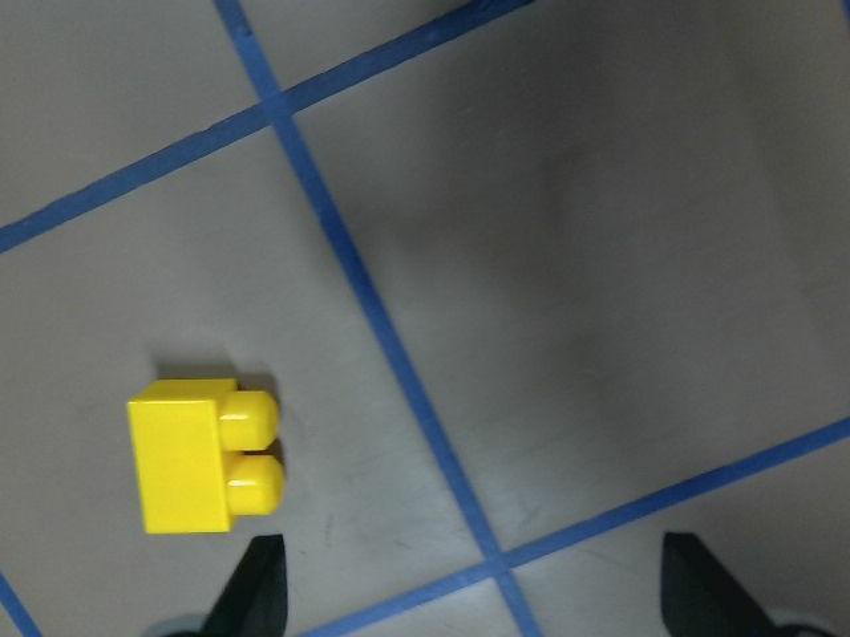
Query: How far ahead along the tool axis is the yellow brick from the TCP, in metres?
Result: 0.100 m forward.
Query: I'm aiming for the yellow brick: left or right from here?
Result: Left.
